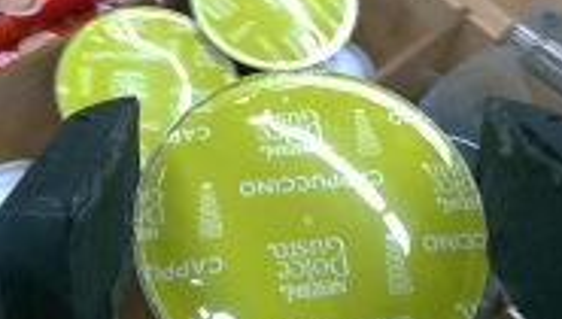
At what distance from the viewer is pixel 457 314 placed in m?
0.089

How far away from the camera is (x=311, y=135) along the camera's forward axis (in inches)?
3.55

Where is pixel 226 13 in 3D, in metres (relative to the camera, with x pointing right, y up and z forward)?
(-0.017, 0.045, 0.202)

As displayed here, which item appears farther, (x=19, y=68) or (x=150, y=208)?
(x=19, y=68)

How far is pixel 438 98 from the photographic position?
0.635ft

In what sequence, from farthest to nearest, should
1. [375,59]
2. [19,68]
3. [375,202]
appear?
[375,59]
[19,68]
[375,202]

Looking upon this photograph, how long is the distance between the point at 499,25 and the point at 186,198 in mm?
151

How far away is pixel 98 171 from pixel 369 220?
0.116 ft

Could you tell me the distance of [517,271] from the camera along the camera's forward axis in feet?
0.296

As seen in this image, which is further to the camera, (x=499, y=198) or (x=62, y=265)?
(x=499, y=198)

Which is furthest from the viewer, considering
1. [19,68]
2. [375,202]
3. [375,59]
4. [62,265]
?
[375,59]

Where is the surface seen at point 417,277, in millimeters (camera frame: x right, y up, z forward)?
(18, -15, 88)

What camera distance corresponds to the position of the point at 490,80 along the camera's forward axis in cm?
19.0

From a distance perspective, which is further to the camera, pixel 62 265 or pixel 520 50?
pixel 520 50

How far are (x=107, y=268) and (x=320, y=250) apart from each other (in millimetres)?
27

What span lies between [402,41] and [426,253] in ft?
0.523

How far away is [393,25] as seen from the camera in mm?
236

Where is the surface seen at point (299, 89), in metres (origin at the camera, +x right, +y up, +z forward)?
(0.002, 0.010, 0.092)

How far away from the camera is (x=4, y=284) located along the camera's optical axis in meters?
0.070

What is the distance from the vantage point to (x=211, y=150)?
0.090 m

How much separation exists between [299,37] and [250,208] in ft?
0.403

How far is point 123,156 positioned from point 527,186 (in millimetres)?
53

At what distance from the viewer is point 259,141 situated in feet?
0.295
